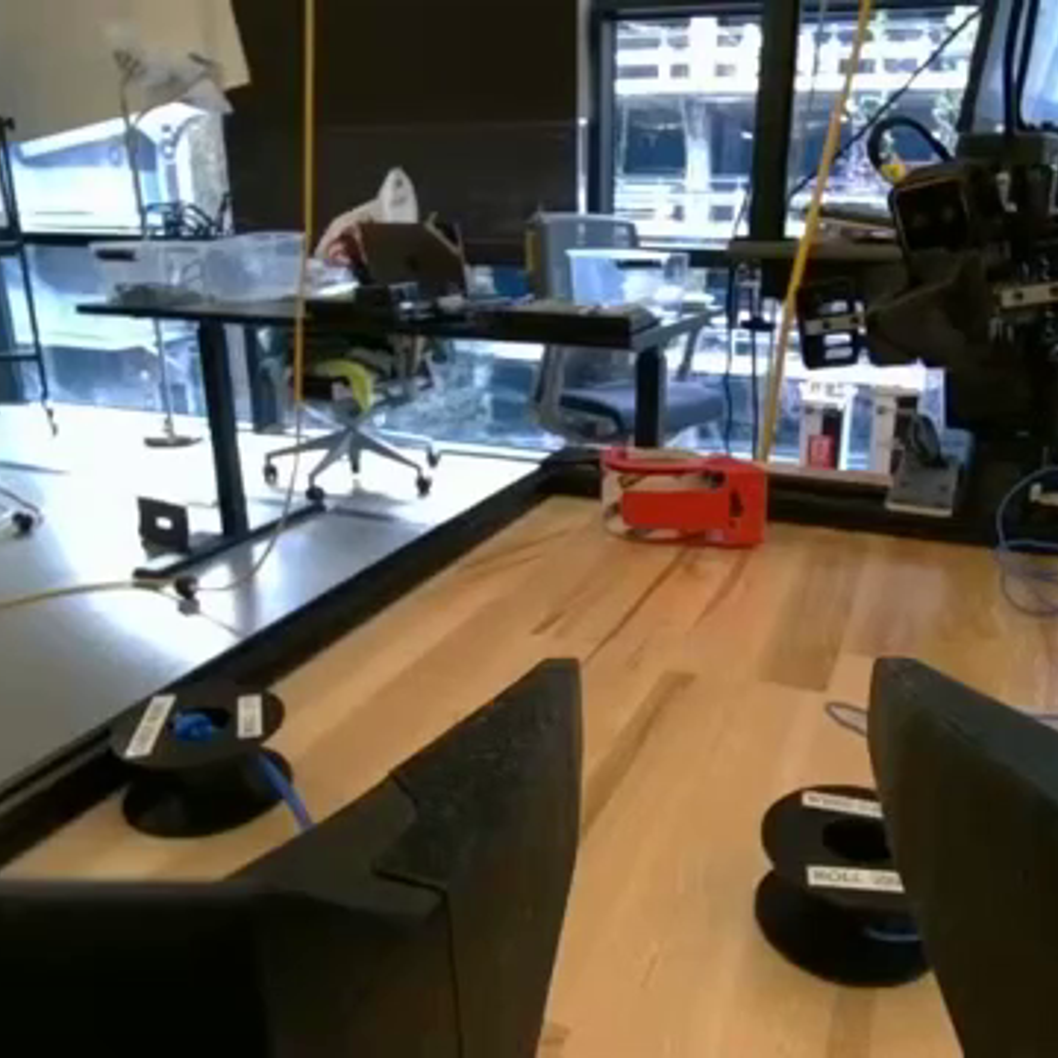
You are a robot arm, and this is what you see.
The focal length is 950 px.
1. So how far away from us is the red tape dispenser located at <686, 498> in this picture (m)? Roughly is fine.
0.70m.
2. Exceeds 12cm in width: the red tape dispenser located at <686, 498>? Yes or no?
No.
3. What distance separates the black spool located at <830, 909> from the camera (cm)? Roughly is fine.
32cm.
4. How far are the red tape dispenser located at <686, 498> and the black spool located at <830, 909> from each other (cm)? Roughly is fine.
41cm.
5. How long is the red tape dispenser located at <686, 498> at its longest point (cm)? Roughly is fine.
12cm.
